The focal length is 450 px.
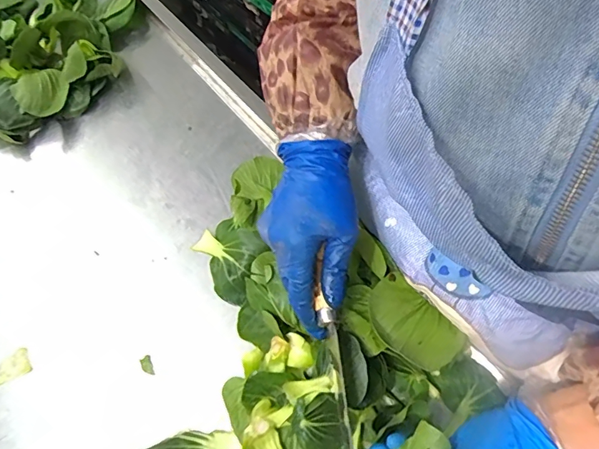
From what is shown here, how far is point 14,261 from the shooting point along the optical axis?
467 millimetres

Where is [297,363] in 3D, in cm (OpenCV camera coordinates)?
(-0.1, 11.0, 37.7)

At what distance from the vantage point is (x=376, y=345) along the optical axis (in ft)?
1.16

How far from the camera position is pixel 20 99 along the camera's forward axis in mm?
499

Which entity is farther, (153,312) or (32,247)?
(32,247)

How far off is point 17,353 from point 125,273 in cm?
11.1

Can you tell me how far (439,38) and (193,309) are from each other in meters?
0.33

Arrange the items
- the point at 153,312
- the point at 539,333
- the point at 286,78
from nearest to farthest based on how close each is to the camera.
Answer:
the point at 539,333 → the point at 286,78 → the point at 153,312

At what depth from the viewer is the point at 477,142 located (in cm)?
19.3

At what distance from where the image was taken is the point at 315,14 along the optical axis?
34.8 cm

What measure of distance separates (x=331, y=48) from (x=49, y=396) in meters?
0.37

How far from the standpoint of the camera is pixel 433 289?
328 mm

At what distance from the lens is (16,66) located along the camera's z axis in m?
0.53

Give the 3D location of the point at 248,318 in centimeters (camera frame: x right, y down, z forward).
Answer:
(-4.6, 8.2, 41.2)

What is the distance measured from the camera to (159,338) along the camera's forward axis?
1.374ft

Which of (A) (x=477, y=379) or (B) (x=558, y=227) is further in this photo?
(A) (x=477, y=379)

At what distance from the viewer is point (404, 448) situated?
0.32 m

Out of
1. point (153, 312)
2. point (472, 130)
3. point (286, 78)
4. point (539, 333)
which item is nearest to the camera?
point (472, 130)

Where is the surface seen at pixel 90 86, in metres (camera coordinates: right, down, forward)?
(-0.258, -0.171, 0.542)

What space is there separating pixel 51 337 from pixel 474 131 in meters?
0.41

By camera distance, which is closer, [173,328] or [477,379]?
[477,379]

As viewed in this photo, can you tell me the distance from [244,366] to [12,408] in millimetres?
201

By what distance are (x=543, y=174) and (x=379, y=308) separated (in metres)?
0.18
